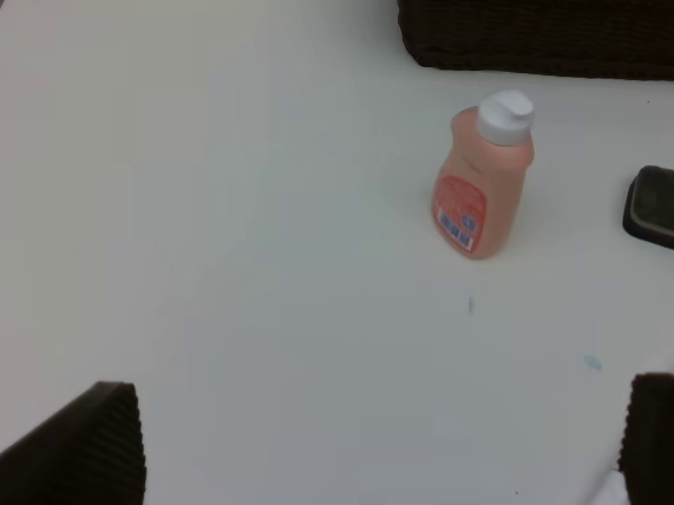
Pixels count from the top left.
What is the distance between the camera and the pink bottle?

0.365 m.

Not the length, the width: how wide is the pink bottle?

0.045 m.

